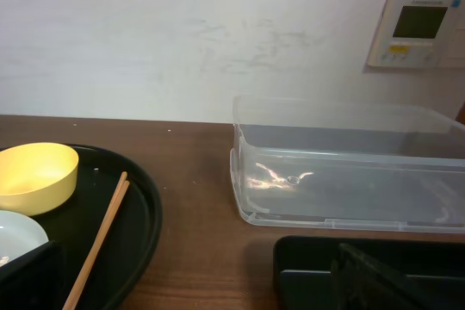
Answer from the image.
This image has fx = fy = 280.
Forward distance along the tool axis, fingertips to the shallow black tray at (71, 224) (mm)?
195 mm.
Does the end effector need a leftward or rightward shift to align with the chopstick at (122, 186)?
Left.
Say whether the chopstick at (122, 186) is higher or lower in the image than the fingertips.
Higher.
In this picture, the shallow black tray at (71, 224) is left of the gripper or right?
Left.
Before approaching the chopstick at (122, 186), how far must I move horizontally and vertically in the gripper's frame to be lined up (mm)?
Left: 104 mm, down: 129 mm.
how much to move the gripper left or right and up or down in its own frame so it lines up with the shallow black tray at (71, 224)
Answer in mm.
Left: 153 mm, down: 144 mm.
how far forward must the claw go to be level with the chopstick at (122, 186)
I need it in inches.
10.2 in.
